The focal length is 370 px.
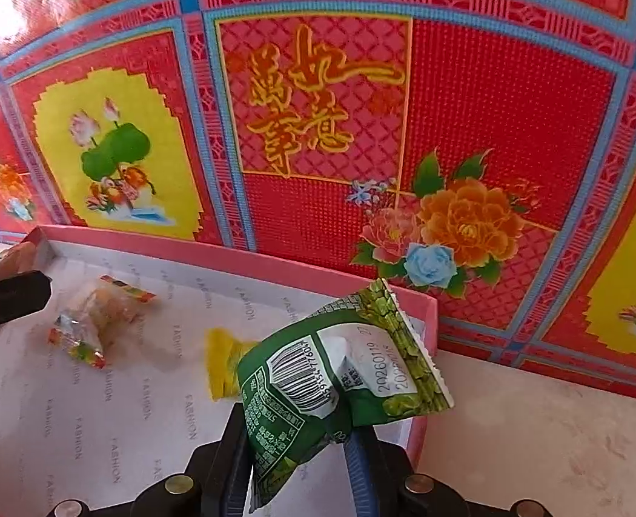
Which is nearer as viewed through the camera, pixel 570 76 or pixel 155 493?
pixel 155 493

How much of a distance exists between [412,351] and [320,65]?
9.4 cm

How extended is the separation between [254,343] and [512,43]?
0.540 ft

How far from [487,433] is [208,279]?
16.5 cm

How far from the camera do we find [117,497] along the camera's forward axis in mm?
120

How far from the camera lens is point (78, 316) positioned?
168 mm

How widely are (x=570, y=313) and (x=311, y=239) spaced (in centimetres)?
12.4

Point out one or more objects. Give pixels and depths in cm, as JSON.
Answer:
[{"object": "pink box", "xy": [412, 431], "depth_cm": 12.1}, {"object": "bench", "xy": [575, 469], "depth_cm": 12.1}, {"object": "green packet", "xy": [331, 377], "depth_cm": 8.9}]

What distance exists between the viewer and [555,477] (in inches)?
4.75

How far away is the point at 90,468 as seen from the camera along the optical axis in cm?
12.8

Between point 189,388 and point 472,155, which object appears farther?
point 189,388

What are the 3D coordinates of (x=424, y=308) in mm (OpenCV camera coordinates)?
(48, 22, 161)

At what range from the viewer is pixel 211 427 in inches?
5.77

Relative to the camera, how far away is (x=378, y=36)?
0.325 feet

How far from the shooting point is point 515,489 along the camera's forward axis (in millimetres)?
121

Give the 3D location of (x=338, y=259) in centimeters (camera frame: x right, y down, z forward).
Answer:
(0.9, 0.0, 16.9)

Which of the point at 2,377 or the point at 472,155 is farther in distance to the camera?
the point at 2,377

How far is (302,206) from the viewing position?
0.155 metres
